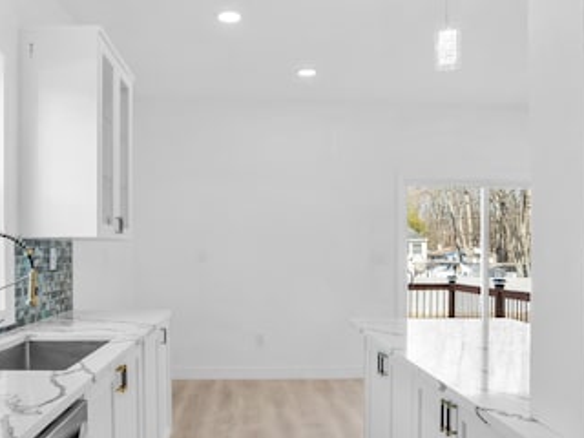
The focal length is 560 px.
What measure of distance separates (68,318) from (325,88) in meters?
3.22

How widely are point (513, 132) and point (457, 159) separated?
26.4 inches

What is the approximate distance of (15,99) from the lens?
8.73 feet

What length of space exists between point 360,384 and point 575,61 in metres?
4.47

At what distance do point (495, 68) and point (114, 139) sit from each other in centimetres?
328

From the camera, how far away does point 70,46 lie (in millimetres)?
2706

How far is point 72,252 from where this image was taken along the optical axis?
3429 mm

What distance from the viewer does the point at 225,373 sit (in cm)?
533

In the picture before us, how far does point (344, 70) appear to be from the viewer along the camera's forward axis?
474 cm

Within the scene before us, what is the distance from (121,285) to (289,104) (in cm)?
242

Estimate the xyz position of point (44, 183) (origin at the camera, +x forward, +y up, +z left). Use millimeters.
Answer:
(2671, 172, 1219)

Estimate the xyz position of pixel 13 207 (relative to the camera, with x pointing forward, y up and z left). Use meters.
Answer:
(2.60, 0.06, 1.34)

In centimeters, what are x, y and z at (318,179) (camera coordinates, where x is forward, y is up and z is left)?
(564, 38, -25)

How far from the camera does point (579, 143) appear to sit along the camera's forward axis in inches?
46.4

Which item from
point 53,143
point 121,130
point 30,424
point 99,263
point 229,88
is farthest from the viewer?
point 229,88

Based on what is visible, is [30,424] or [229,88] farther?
[229,88]

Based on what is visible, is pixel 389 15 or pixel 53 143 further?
pixel 389 15

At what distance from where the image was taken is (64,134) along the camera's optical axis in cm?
269

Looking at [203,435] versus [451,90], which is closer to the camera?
[203,435]

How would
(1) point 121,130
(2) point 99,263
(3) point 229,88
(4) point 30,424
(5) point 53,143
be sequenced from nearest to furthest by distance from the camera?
(4) point 30,424 → (5) point 53,143 → (1) point 121,130 → (2) point 99,263 → (3) point 229,88

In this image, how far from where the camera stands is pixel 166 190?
544cm

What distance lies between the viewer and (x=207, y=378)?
208 inches

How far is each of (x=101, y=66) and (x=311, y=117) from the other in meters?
3.11
